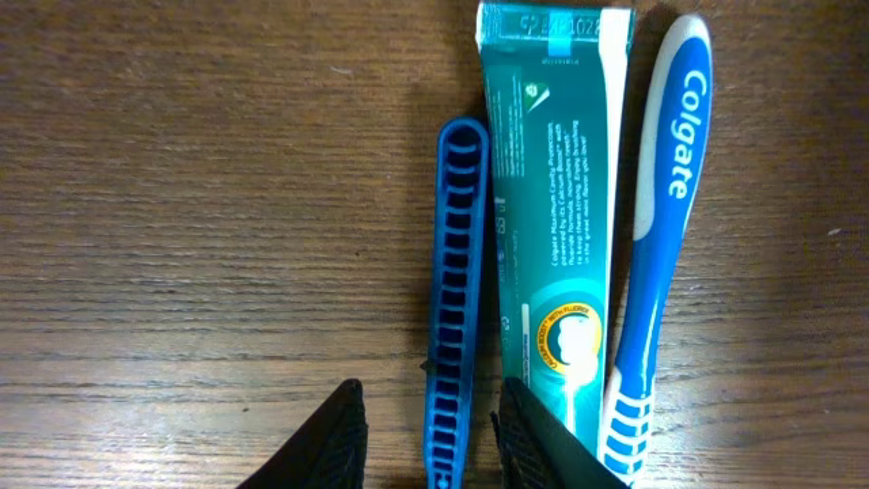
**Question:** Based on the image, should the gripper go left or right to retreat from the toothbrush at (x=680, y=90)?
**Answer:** left

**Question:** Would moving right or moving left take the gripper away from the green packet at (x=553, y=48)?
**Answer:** left

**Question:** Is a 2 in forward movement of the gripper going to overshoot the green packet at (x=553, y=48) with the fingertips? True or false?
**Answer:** true

